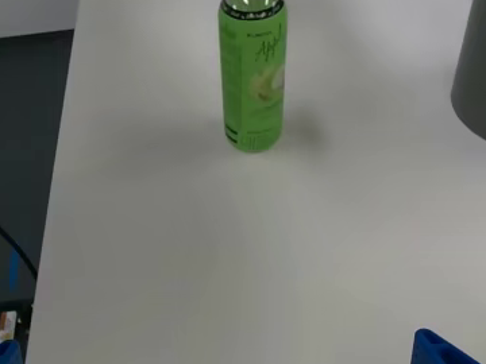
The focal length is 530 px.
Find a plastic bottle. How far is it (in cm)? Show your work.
Position in the image: (253, 54)
Opposite edges: (219, 49), (286, 49)
Apparent span = 286 − 219 = 67 px
Real span ≈ 6.0 cm
Depth = focal length × real span / apparent span = 530 × 6.0 / 67 = 47.5 cm
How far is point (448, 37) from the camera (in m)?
0.684
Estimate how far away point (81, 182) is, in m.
0.526
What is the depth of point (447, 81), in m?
0.625
